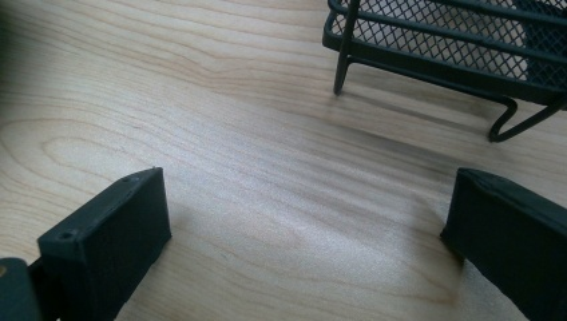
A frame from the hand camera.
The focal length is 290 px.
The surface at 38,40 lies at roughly 13.7 centimeters from the camera.
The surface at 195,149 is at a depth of 11.0 centimeters.
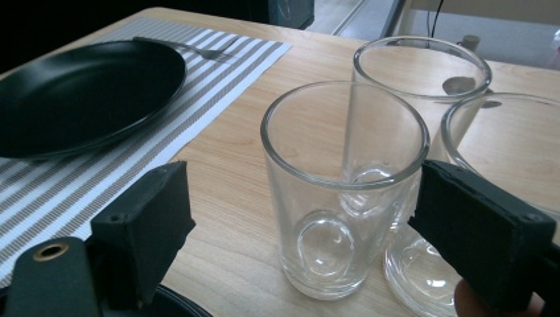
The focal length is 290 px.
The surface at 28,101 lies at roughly 31.5 centimeters from the camera.
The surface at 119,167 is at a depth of 25.3 centimeters.
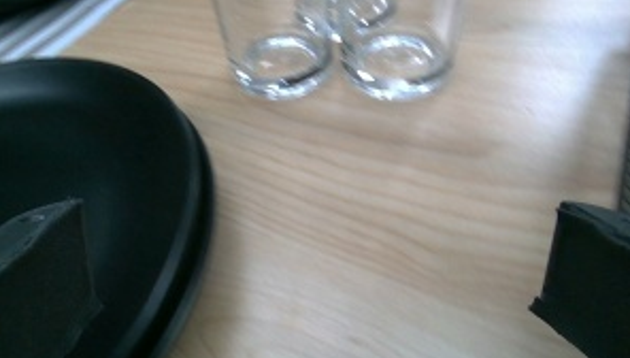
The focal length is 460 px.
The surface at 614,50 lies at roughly 25.0 centimeters from the camera.
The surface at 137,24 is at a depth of 31.6 centimeters.
